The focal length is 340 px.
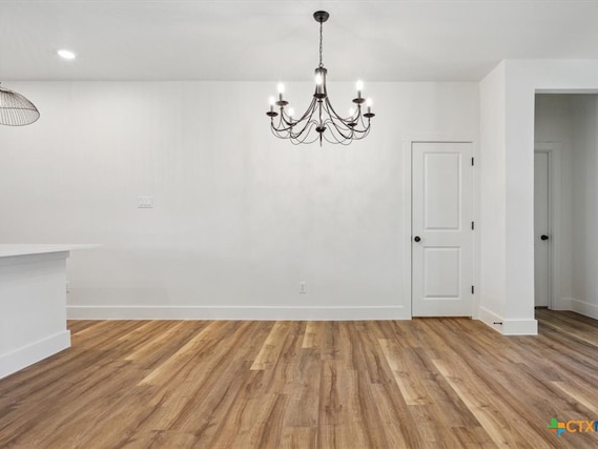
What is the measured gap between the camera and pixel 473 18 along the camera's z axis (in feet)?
9.21

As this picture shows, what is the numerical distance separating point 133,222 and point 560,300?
18.2 ft

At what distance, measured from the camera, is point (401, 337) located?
3429mm

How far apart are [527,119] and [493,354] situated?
237 cm

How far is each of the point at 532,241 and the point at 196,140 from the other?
3.87m

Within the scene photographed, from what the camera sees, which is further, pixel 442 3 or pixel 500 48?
pixel 500 48

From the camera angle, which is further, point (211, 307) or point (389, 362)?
point (211, 307)

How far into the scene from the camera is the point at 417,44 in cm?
322

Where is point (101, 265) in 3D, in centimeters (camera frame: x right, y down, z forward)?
(-239, 50, 417)

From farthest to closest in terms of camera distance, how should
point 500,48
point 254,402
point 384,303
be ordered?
point 384,303 → point 500,48 → point 254,402

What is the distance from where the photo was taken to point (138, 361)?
9.27 ft

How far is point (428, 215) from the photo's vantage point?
4134 mm

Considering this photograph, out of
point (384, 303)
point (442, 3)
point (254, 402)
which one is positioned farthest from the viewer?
point (384, 303)

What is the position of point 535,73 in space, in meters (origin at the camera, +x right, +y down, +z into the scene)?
(2.45, -1.56, 3.55)

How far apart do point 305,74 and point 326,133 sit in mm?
695

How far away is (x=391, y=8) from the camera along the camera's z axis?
105 inches

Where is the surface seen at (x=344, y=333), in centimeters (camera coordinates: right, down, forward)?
(47, 113, 355)

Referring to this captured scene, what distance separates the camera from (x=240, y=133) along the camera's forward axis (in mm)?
4148

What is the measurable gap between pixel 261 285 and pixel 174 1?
2903 mm

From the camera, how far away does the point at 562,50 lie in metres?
3.35

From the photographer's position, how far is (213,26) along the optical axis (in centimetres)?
297

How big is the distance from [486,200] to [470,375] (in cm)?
216
